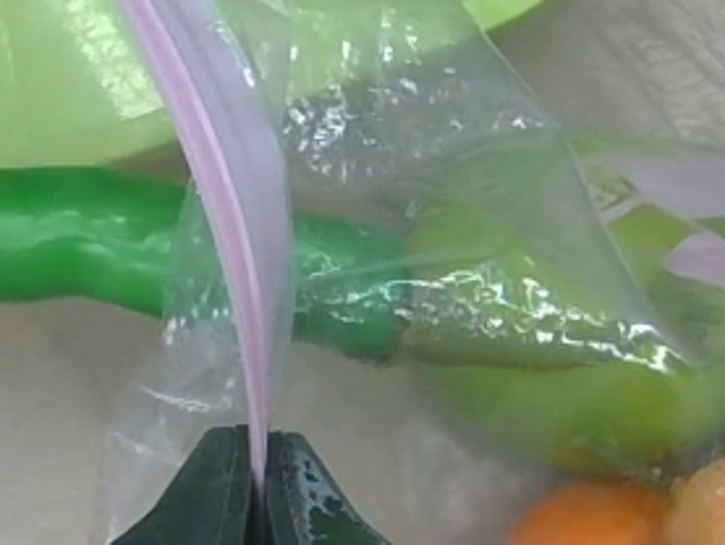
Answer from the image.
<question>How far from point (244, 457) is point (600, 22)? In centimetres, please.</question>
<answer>approx. 24.5 centimetres</answer>
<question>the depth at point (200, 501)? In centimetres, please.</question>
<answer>approx. 10.7 centimetres</answer>
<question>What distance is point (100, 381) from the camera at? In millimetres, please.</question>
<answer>approx. 313 millimetres</answer>
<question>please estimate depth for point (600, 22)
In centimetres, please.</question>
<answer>approx. 33.4 centimetres</answer>
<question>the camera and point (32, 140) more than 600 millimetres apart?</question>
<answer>no</answer>
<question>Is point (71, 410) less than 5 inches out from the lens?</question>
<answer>no</answer>
